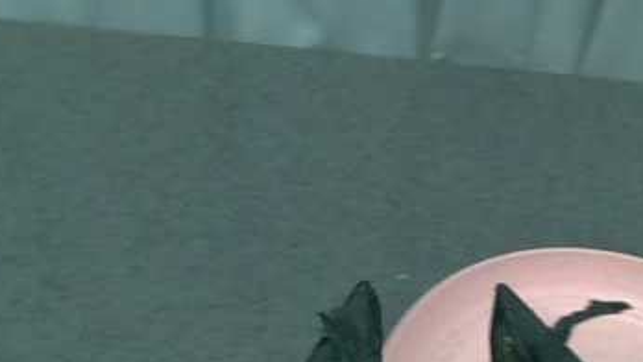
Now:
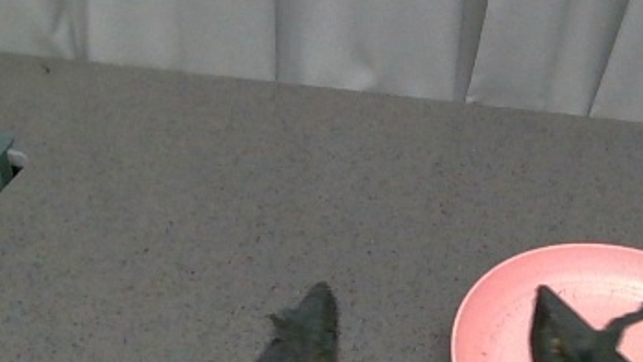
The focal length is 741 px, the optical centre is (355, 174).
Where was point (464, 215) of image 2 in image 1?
[416, 205]
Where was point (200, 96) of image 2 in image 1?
[112, 59]
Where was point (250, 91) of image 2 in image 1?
[173, 51]
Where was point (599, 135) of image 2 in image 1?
[590, 99]
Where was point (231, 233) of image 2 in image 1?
[120, 234]
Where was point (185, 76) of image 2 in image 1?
[99, 34]
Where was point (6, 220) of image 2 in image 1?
out of view
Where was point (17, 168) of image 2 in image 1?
out of view
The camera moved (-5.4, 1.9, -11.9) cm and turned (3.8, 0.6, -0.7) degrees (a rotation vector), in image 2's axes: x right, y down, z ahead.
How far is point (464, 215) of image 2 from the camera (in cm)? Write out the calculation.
In image 1: (416, 205)
Lens distortion: small
With the camera's turn undone = (416, 205) rotated by (-3.8, -0.6, 0.7) degrees = (408, 255)
Parallax in x = 408 − 464 = -56 px
Pixels from centre = 408 − 355 = 53 px
Depth = (focal length × move right − pixels from centre × move ahead) ÷ parallax = (741 × (-5.4) − 53 × (-11.9)) ÷ (-56) = (-4001.4 − (-630.7)) ÷ (-56) = -3370.7 ÷ (-56) = 60.2 cm
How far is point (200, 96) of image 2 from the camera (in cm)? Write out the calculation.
In image 1: (112, 59)
Lens distortion: small
With the camera's turn undone = (112, 59) rotated by (-3.8, -0.6, 0.7) degrees = (107, 106)
Parallax in x = 107 − 200 = -93 px
Pixels from centre = 107 − 355 = -248 px
Depth = (focal length × move right − pixels from centre × move ahead) ÷ parallax = (741 × (-5.4) − (-248) × (-11.9)) ÷ (-93) = (-4001.4 − 2951.2) ÷ (-93) = -6952.6 ÷ (-93) = 74.8 cm
